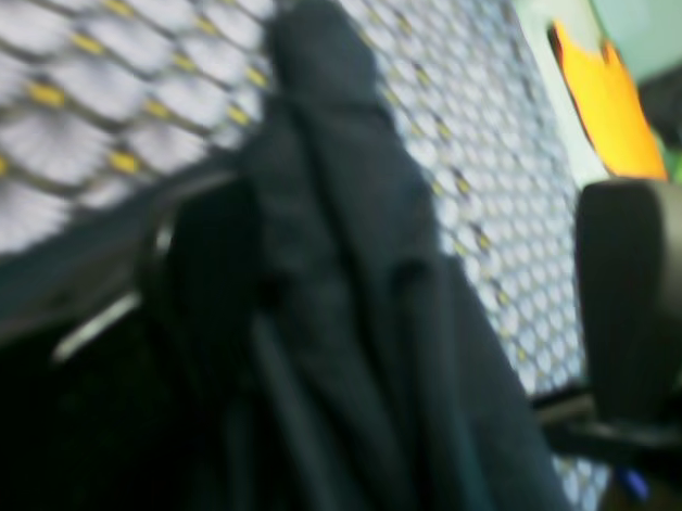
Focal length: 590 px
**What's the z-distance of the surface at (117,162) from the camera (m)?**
about 0.194 meters

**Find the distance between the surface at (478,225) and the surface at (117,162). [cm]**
about 25.0 centimeters

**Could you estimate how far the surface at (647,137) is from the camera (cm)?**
about 120.0 centimeters

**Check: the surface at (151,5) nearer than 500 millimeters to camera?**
yes

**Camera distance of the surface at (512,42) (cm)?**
about 57.7 centimeters

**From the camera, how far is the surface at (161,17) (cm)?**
about 22.9 centimeters

